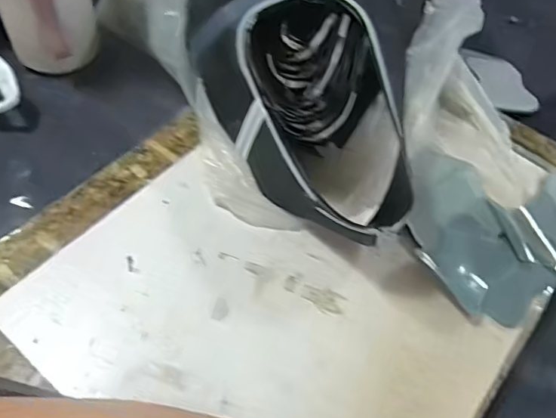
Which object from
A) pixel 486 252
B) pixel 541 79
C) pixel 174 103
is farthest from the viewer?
pixel 541 79

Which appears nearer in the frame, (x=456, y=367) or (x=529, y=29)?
(x=456, y=367)

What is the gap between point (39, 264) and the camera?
388 mm

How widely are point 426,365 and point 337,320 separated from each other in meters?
0.066

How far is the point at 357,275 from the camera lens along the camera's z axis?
1.302ft

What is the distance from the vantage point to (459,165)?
44.2 centimetres

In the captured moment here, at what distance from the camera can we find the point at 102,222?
0.411 meters

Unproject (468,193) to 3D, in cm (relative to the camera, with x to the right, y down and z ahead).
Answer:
(15.4, -1.3, 43.1)

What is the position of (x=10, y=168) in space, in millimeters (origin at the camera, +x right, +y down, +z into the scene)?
(-228, -34, 459)

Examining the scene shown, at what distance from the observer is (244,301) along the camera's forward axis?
0.382m

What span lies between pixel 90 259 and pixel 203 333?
10.1 centimetres

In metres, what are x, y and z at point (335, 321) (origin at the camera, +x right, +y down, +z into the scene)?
(0.040, 0.079, 0.377)

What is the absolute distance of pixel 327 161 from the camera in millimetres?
423

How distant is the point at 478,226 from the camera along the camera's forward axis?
416 mm

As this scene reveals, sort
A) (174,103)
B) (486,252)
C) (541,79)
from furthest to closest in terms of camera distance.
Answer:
(541,79) > (174,103) > (486,252)

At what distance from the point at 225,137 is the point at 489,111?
0.236m

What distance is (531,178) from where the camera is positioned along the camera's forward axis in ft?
1.494

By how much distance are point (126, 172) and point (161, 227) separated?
0.063 m

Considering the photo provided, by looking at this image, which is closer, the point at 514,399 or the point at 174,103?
the point at 514,399

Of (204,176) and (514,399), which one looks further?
(204,176)

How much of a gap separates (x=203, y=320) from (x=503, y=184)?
274 mm

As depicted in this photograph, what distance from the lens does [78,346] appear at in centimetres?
35.5

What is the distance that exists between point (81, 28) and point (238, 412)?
37.7cm
